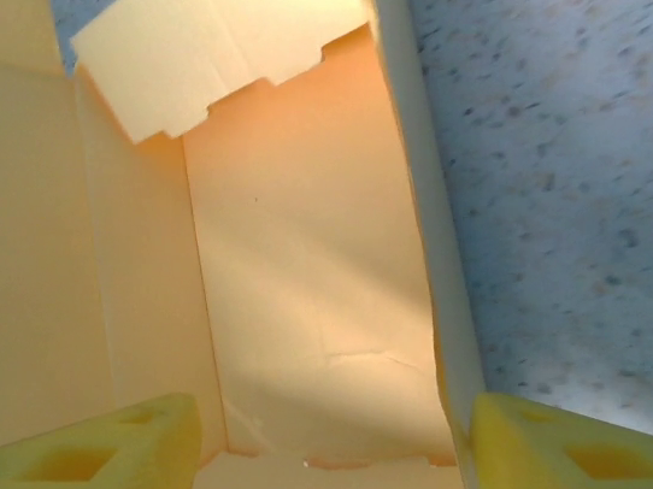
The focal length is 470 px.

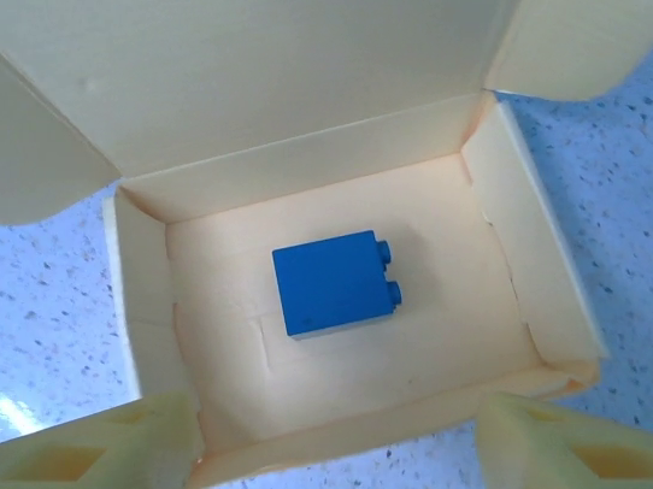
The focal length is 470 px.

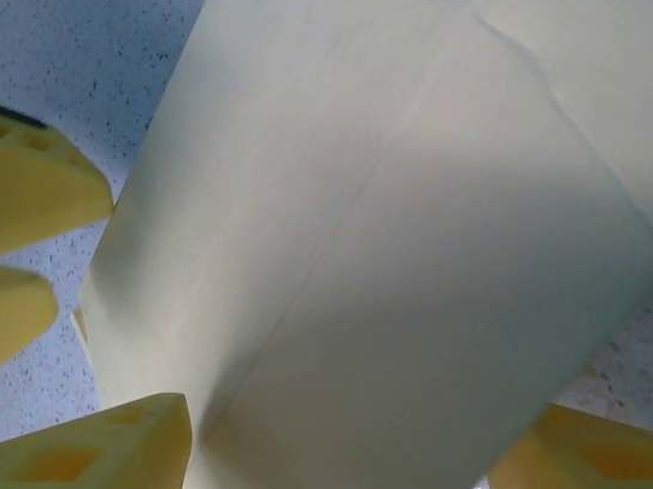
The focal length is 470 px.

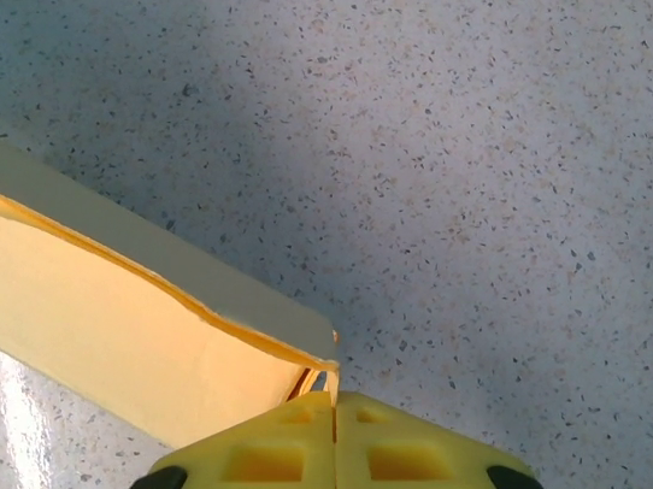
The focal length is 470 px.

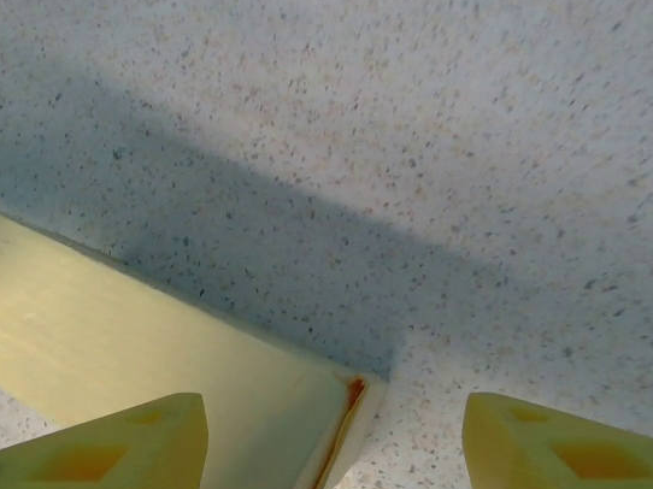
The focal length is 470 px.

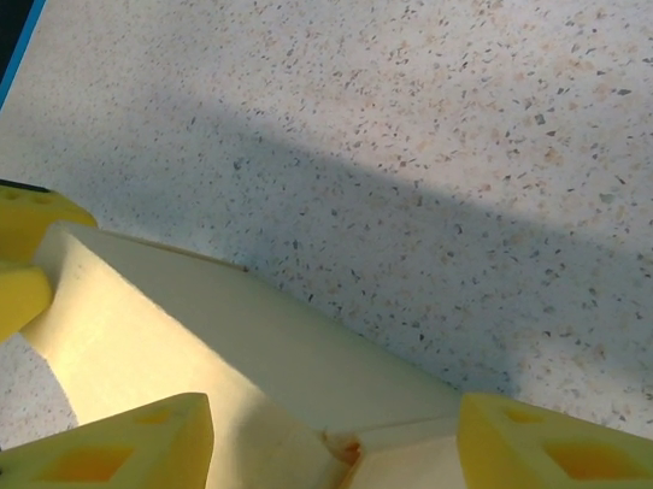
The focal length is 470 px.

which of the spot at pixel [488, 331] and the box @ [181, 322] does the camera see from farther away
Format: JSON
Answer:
{"value": "spot at pixel [488, 331]"}
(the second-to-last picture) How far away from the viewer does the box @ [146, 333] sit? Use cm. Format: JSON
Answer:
{"value_cm": 12.4}
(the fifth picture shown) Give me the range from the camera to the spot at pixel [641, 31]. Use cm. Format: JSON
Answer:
{"value_cm": 23.2}
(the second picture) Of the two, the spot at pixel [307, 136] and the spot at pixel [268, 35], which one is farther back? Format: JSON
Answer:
{"value": "spot at pixel [307, 136]"}
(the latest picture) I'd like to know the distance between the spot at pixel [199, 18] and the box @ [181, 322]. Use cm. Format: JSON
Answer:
{"value_cm": 29.4}
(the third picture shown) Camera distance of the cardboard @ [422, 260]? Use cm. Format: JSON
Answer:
{"value_cm": 7.7}
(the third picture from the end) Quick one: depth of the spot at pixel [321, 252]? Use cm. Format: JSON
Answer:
{"value_cm": 22.7}
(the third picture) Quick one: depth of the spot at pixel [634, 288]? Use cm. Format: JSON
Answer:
{"value_cm": 5.8}
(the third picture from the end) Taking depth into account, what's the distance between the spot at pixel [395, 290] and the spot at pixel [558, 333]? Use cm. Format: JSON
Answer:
{"value_cm": 8.0}
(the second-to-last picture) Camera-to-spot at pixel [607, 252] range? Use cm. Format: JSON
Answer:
{"value_cm": 20.9}
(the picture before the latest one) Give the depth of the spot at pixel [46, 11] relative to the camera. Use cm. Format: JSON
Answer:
{"value_cm": 31.3}
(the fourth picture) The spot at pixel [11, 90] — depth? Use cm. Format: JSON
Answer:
{"value_cm": 23.9}
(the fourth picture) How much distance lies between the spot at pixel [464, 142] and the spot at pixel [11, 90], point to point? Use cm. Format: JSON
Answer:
{"value_cm": 23.5}
